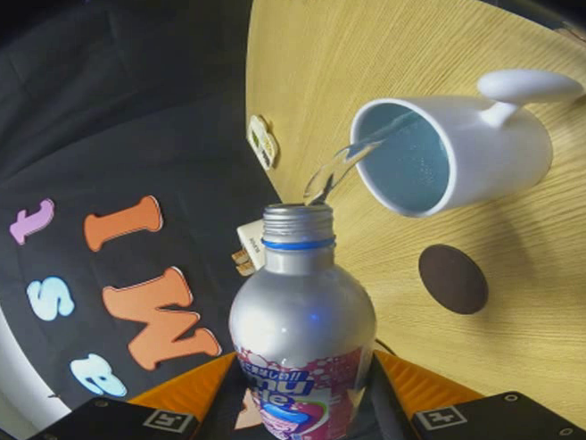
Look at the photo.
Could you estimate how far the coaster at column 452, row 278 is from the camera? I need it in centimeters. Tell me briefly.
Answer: The coaster at column 452, row 278 sits about 20.9 cm away.
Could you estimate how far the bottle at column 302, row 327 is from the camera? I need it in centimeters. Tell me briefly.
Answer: The bottle at column 302, row 327 sits about 9.5 cm away.
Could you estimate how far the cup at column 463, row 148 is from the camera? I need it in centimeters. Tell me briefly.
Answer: The cup at column 463, row 148 sits about 8.1 cm away.
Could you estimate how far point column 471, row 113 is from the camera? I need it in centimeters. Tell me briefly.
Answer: Point column 471, row 113 sits about 8.5 cm away.
